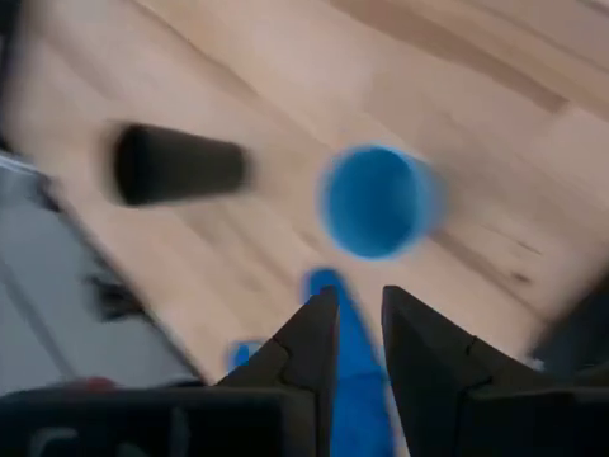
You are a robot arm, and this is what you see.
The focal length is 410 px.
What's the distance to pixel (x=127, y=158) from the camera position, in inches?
roughly 15 in

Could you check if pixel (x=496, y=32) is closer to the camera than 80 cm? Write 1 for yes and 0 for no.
1

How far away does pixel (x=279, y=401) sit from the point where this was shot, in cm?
roughly 4 cm

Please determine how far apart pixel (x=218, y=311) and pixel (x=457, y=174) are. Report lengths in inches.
roughly 12 in

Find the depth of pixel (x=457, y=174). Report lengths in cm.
roughly 33 cm

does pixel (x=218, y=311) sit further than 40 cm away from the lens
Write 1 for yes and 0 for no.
1

